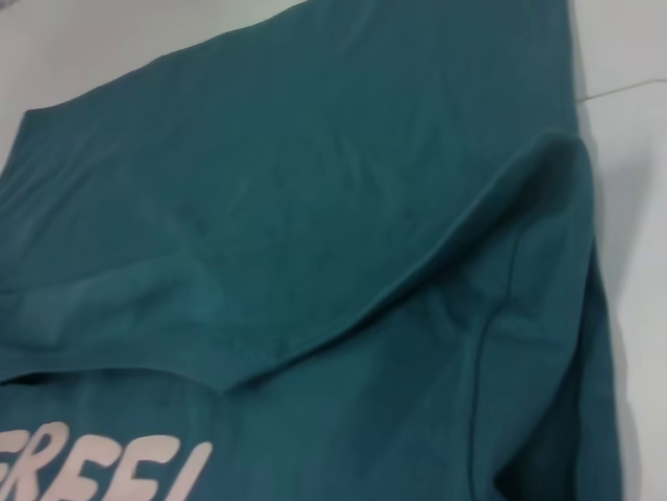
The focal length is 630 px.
As for point [208, 188] and point [491, 221], the farther away is point [208, 188].
The direct distance between point [168, 119] and point [450, 36] works out to 24.7 cm.
distance from point [238, 154] to point [491, 221] is roughly 21.8 cm
The distance from the camera to point [419, 278] is 29.9 cm.
The distance from point [208, 188] to point [515, 51] is 21.7 cm.
When point [450, 36] and point [168, 119] are compared by camera distance, the farther is point [168, 119].
